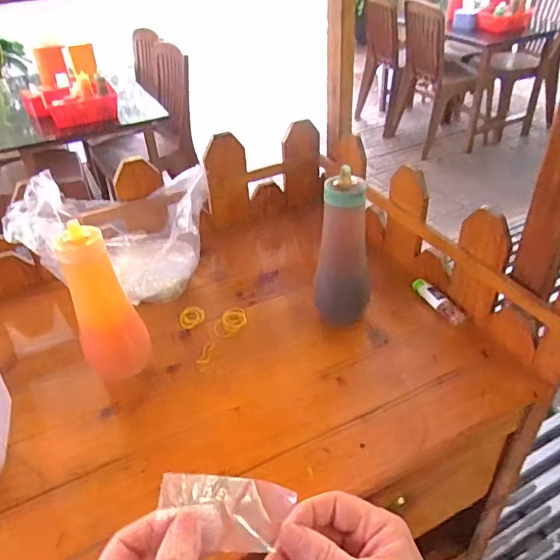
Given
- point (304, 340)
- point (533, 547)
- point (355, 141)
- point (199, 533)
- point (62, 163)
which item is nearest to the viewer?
point (199, 533)

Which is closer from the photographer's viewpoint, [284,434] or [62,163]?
[284,434]

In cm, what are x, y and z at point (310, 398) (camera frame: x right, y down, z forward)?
(3.2, 12.4, 51.5)

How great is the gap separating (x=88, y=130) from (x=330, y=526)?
2044 mm

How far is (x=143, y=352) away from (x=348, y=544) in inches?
11.86

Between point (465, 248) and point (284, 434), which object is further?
point (465, 248)

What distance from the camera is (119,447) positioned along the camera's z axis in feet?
1.576

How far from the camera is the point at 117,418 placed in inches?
19.92

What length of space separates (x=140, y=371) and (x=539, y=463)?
1251 millimetres

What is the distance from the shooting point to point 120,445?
0.482 metres

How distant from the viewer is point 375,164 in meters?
2.805

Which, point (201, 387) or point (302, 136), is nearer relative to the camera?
point (201, 387)

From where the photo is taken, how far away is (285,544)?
1.088 ft

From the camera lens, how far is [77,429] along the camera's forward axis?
0.499 m

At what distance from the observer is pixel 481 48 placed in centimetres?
254.6

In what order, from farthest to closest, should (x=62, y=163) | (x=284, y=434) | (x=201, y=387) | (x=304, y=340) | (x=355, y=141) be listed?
(x=62, y=163), (x=355, y=141), (x=304, y=340), (x=201, y=387), (x=284, y=434)

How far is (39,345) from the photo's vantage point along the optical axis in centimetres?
59.9

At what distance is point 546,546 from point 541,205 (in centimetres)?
100.3

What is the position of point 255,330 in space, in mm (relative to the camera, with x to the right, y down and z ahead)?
(-30, 62, 602)

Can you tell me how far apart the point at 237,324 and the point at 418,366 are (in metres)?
0.217

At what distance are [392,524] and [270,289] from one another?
0.367 m

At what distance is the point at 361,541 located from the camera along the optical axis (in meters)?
0.338

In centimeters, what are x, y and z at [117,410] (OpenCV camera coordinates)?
(-16.9, 13.6, 51.4)
